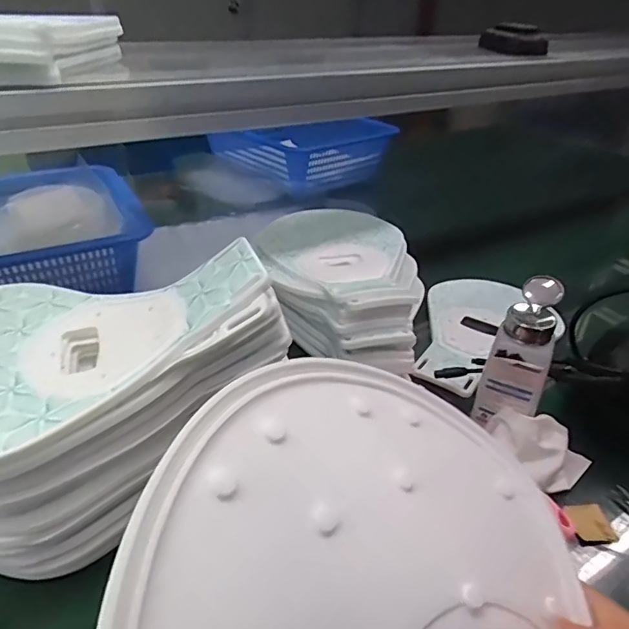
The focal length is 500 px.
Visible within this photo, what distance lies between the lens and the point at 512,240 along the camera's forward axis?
144.1cm

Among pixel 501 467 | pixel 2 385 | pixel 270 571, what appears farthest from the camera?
pixel 2 385

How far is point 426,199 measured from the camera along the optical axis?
1.514 meters

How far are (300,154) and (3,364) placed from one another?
695mm

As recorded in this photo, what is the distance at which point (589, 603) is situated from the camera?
0.183 meters

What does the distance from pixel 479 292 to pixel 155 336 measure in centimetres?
49.9

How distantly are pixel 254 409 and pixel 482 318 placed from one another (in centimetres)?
55.2

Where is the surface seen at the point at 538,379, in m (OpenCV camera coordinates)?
(0.197, 0.057, 0.436)

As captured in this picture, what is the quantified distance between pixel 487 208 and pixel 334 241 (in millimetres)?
897

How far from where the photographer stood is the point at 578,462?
18.30 inches

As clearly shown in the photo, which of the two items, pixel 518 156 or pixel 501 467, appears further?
pixel 518 156

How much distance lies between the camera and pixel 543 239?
4.368 feet

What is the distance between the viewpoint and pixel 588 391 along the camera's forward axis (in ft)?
1.538

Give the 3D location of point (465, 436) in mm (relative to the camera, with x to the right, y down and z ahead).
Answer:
(65, 52, 214)

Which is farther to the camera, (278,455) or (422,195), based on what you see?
(422,195)

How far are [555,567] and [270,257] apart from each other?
438 mm

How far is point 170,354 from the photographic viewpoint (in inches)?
12.73

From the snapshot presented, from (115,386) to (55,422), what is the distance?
3.8cm

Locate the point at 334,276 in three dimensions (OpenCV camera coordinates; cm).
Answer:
(2.1, -4.1, 52.5)

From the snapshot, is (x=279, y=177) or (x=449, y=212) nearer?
(x=279, y=177)

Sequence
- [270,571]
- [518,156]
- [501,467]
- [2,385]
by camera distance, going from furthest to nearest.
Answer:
1. [518,156]
2. [2,385]
3. [501,467]
4. [270,571]

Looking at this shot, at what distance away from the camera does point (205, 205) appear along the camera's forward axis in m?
0.906

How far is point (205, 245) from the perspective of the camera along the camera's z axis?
31.60 inches
